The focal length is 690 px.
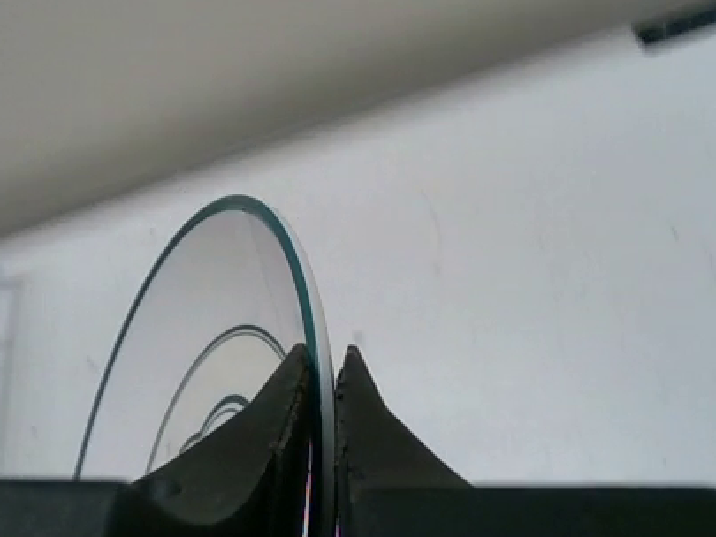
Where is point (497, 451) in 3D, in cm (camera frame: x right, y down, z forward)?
(8.0, 10.5, 39.4)

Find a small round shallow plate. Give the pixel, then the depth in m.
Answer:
(205,320), 0.203 m

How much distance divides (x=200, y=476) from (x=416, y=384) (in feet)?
1.188

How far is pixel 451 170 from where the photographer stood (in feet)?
1.761

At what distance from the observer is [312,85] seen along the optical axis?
595 mm

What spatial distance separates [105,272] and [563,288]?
14.33 inches

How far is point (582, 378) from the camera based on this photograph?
40.7 centimetres

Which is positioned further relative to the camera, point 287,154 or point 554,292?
point 287,154

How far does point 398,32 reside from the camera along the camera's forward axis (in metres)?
0.572

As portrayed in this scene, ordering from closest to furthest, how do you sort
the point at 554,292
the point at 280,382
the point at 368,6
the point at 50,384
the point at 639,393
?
the point at 280,382 → the point at 639,393 → the point at 554,292 → the point at 50,384 → the point at 368,6

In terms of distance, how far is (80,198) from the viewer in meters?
0.641

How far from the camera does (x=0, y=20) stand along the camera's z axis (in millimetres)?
508

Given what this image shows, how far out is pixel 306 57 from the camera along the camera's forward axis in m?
0.575

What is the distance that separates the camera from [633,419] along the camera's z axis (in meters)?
0.384

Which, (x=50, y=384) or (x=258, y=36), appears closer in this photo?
(x=50, y=384)

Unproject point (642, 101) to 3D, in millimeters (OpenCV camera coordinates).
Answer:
(216, -126, 527)

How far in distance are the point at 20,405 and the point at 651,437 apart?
43.5cm

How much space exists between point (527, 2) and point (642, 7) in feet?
0.341
